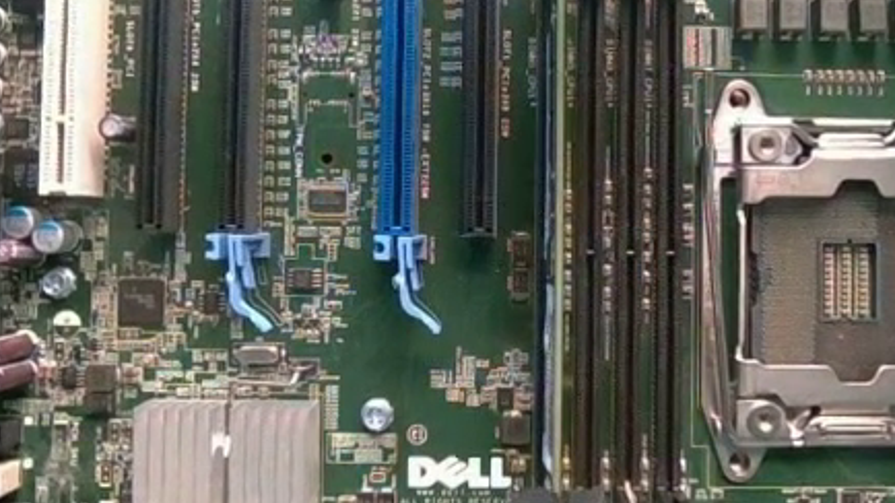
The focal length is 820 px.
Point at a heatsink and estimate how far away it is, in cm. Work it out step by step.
Pixel: (225, 471)
Edges: (133, 488), (320, 488)
Apparent size = 320 - 133 = 187 px
Actual size ≈ 4.5 cm
Depth = focal length * actual size / apparent size = 820 * 4.5 / 187 = 19.7 cm
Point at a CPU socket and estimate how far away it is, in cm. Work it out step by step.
Pixel: (848, 264)
Edges: (850, 120), (850, 446)
Apparent size = 446 - 120 = 326 px
Actual size ≈ 8.4 cm
Depth = focal length * actual size / apparent size = 820 * 8.4 / 326 = 21.1 cm
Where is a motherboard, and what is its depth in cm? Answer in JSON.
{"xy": [555, 110], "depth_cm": 20.7}
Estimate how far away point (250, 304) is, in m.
0.208
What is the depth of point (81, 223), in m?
0.210
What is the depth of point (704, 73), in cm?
21.3
